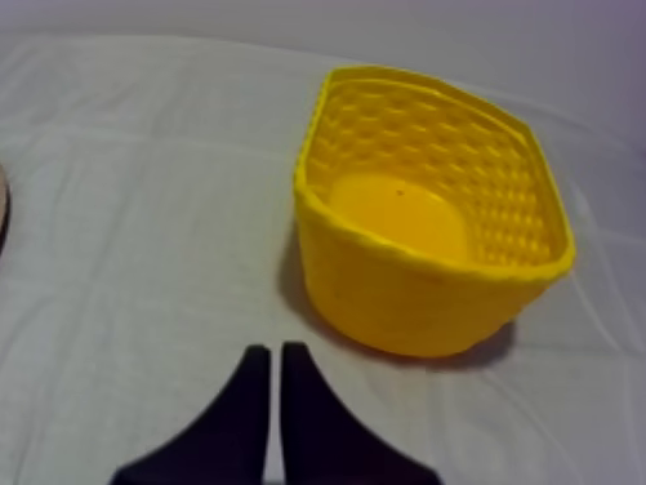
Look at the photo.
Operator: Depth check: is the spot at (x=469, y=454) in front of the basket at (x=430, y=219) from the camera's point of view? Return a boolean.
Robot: True
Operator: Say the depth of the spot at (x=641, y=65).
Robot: 61.6 centimeters
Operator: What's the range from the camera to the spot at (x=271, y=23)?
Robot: 59.2 centimeters
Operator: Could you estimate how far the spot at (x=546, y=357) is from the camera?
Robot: 35.1 centimeters
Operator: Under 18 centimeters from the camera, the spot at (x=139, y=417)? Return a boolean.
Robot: False
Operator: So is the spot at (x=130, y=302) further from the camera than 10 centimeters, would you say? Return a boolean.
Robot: True
